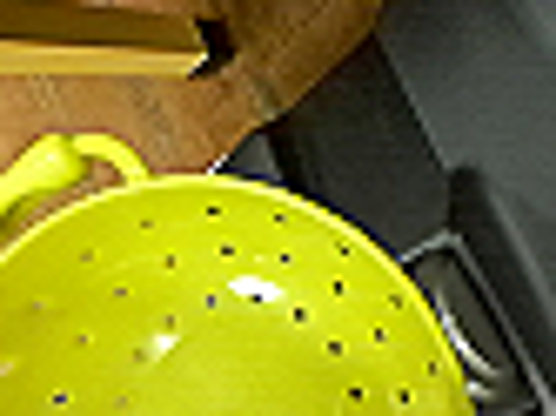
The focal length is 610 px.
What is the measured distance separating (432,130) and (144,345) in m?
0.424

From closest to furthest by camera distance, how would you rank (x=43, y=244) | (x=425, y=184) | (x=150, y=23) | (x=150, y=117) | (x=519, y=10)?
(x=43, y=244) → (x=519, y=10) → (x=425, y=184) → (x=150, y=23) → (x=150, y=117)

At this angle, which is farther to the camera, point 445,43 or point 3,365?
point 445,43

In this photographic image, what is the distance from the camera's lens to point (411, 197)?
0.564 metres

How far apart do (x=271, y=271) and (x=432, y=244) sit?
1.370ft

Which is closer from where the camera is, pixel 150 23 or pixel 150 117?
pixel 150 23

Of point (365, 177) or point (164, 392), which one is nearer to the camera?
point (164, 392)

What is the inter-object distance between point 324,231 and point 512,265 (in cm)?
38.7

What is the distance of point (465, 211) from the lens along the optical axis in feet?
1.662

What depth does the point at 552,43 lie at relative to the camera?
17.44 inches

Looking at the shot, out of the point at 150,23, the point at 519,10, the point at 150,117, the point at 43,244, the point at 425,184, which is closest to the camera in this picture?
the point at 43,244

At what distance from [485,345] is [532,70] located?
224 millimetres

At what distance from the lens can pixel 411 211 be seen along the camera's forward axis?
1.853ft

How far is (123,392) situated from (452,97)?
42.8 cm

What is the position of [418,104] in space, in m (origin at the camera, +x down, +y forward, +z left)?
(-0.095, 0.539, -0.128)

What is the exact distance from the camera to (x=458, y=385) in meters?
0.136

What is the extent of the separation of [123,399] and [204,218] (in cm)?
4.9

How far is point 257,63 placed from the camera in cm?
106.6

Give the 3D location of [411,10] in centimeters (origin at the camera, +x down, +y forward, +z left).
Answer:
(-18.0, 53.3, -12.1)

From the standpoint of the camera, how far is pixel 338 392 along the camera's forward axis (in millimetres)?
151

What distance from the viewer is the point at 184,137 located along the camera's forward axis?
1.241 meters

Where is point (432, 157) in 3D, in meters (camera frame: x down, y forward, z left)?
(-0.047, 0.546, -0.143)

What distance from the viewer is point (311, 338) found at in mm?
153
